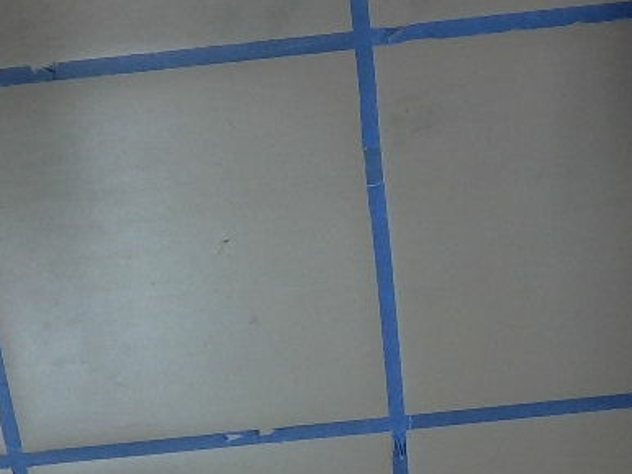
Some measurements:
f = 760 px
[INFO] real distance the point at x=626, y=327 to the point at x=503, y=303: 0.081 meters
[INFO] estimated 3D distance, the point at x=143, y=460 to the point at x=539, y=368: 0.262 meters
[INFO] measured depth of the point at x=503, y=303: 0.469 meters
